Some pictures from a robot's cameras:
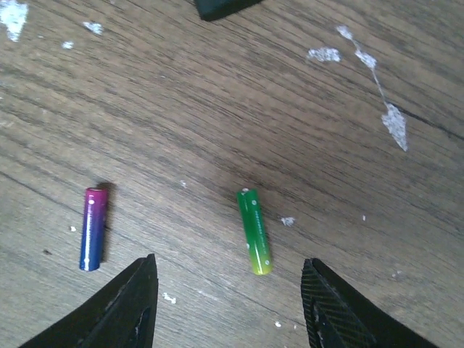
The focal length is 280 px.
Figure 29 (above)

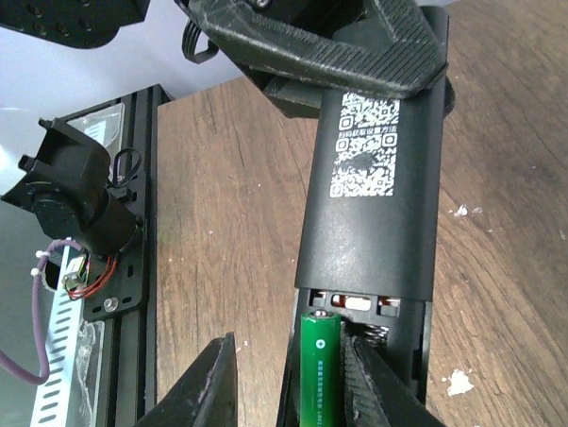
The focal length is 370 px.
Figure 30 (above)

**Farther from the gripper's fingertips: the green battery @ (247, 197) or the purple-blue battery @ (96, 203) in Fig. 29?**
purple-blue battery

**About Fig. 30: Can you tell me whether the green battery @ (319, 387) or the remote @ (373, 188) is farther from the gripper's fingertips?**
remote

